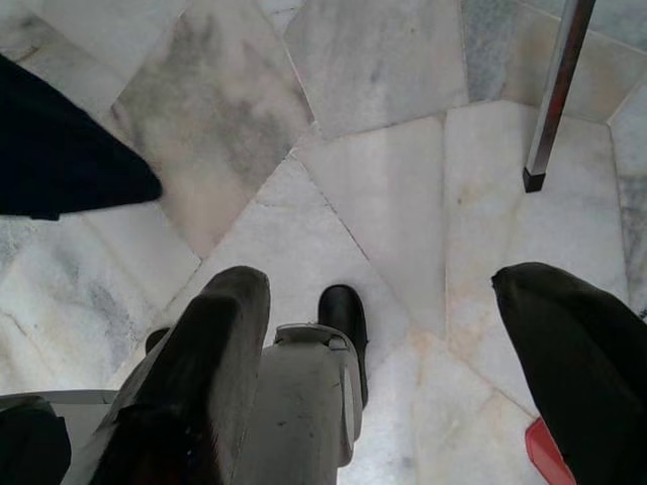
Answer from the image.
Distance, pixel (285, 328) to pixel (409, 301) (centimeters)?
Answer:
Around 34.4 centimeters.
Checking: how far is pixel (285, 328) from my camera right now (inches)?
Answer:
Around 12.6 inches.
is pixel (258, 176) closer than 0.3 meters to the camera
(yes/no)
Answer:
No.
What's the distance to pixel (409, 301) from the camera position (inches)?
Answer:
Around 24.5 inches.
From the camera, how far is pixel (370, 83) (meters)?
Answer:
Around 0.631 meters.
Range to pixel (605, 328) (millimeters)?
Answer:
Around 67 millimeters.
